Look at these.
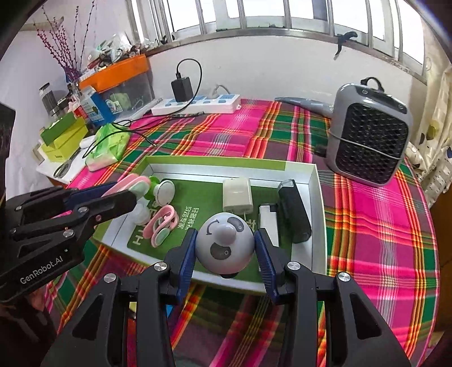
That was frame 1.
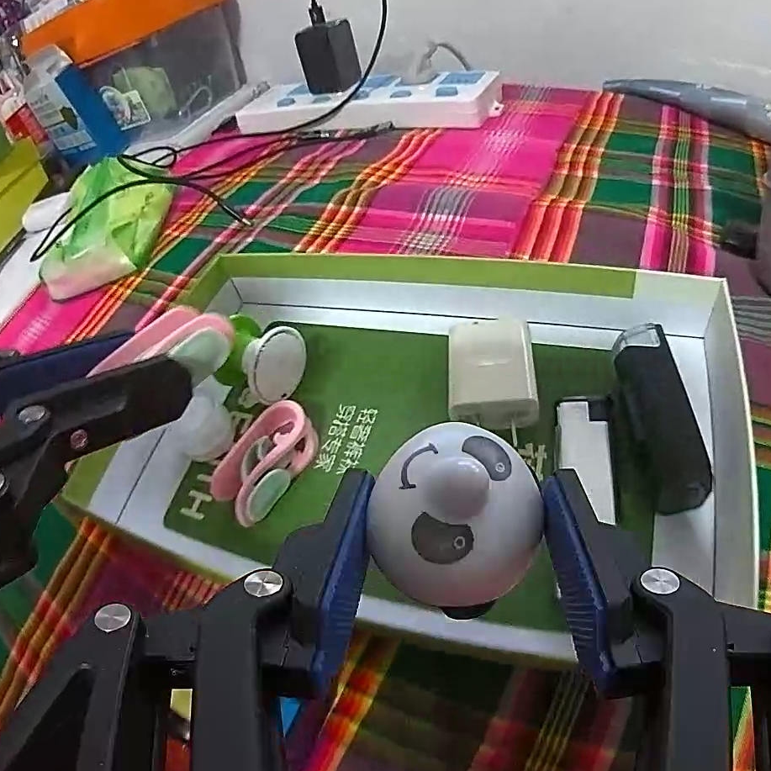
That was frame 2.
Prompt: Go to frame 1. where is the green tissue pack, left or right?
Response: Left.

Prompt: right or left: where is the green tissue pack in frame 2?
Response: Left.

